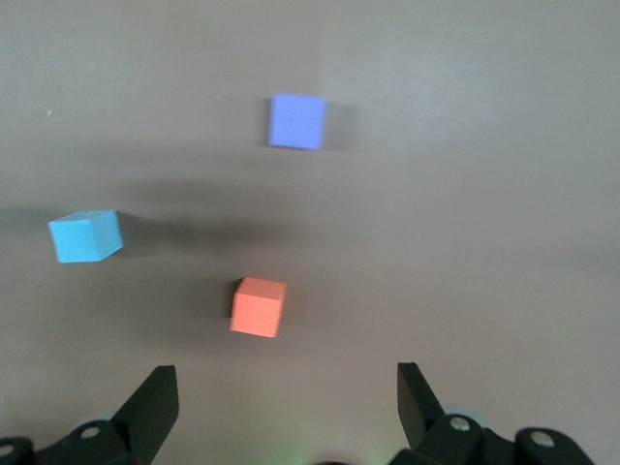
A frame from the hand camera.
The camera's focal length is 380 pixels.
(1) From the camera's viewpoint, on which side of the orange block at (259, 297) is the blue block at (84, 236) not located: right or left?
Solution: Right.
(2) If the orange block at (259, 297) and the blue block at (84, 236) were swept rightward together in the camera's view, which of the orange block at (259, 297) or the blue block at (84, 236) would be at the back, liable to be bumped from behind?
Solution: The blue block.
